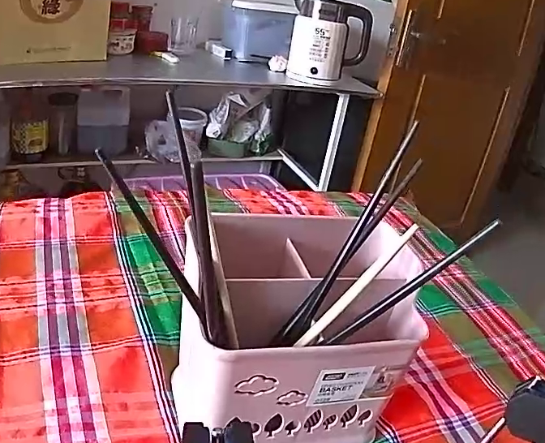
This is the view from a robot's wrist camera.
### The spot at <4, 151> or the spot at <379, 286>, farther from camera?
The spot at <4, 151>.

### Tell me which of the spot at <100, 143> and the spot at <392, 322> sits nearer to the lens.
The spot at <392, 322>.

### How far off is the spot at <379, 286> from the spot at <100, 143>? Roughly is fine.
129 cm.

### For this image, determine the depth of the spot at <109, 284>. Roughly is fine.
45 cm.

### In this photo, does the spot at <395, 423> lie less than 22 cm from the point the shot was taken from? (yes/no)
No.

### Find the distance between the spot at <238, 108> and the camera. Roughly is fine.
157 cm.

